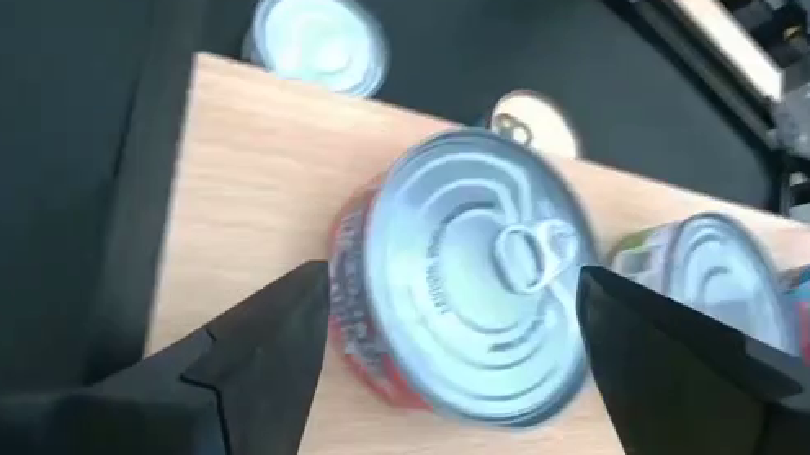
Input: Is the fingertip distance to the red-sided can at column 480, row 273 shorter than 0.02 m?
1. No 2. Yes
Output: 1
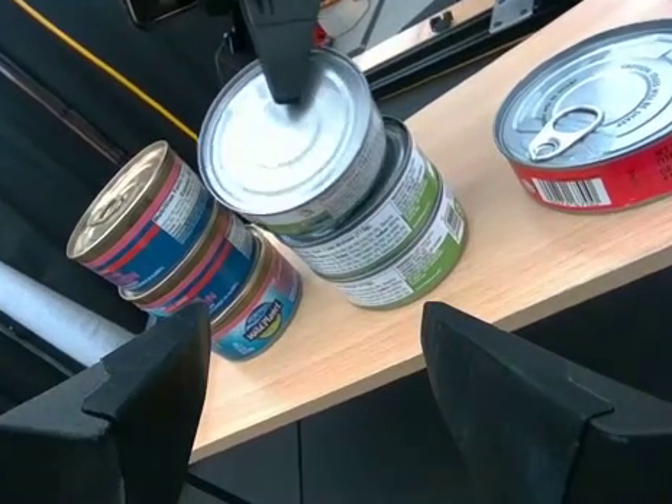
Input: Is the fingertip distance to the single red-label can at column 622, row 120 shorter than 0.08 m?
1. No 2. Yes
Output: 1
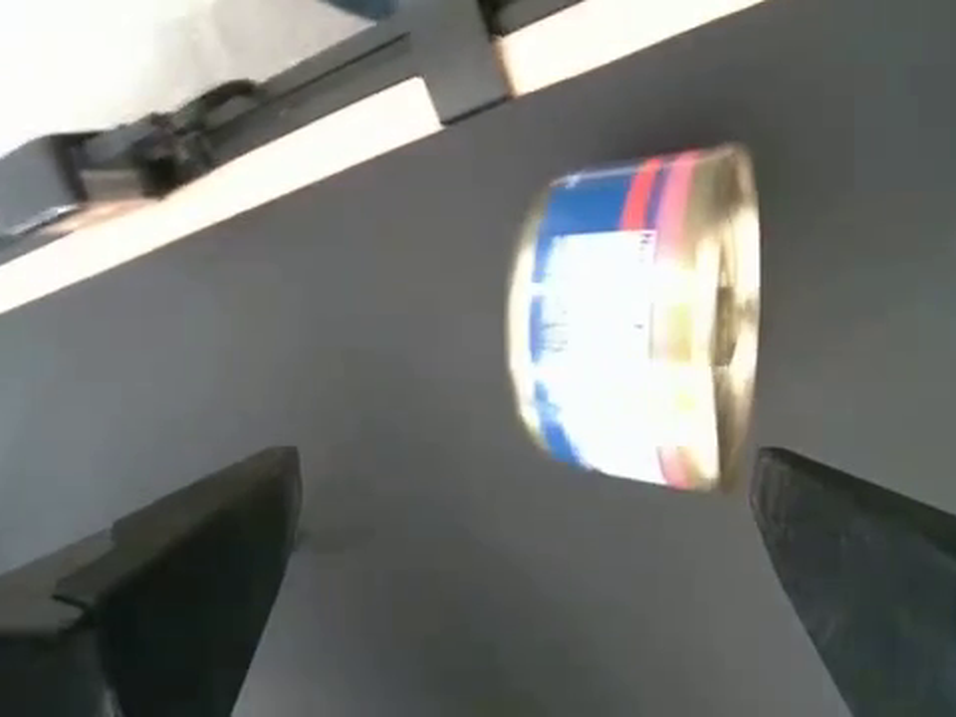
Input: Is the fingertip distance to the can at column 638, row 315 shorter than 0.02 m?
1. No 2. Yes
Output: 1
